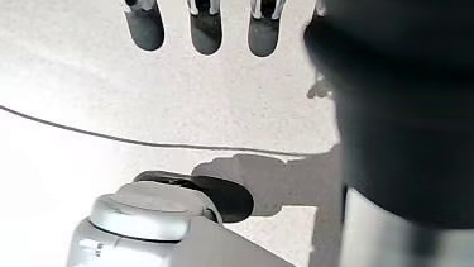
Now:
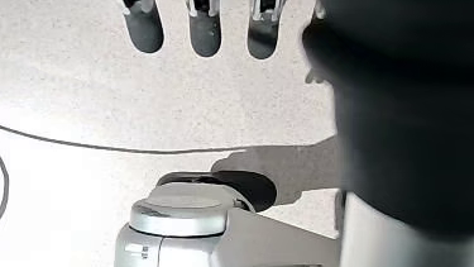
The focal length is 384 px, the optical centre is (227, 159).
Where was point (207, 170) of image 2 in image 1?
[188, 172]
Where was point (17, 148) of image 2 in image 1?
[0, 123]
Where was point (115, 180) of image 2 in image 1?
[92, 170]
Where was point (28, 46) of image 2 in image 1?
[21, 24]
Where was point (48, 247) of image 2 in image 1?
[15, 230]
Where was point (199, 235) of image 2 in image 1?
[156, 240]
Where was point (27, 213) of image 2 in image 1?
out of view
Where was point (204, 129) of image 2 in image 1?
[189, 131]
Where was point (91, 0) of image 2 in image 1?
out of view
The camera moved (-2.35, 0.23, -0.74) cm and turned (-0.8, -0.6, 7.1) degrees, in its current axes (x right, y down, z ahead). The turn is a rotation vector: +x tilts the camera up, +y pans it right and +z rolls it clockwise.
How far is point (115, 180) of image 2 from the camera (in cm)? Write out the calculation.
Match in image 1: (92, 170)
Lens distortion: small
With the camera's turn undone = (92, 170) rotated by (0.8, 0.6, -7.1) degrees = (99, 181)
Disparity in x = 99 - 115 = -16 px
Pixels from centre = 99 - 227 = -128 px
Depth = (focal length × move right - pixels from centre × move ahead) / disparity = (384 × (-2.35) - (-128) × (-0.74)) / (-16) = (-902.4 - 94.72) / (-16) = -997.12 / (-16) = 62.3 cm
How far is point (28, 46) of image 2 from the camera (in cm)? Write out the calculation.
Match in image 1: (21, 24)
Lens distortion: small
With the camera's turn undone = (21, 24) rotated by (0.8, 0.6, -7.1) degrees = (10, 45)
Disparity in x = 10 - 28 = -18 px
Pixels from centre = 10 - 227 = -217 px
Depth = (focal length × move right - pixels from centre × move ahead) / disparity = (384 × (-2.35) - (-217) × (-0.74)) / (-18) = (-902.4 - 160.58) / (-18) = -1062.98 / (-18) = 59.1 cm
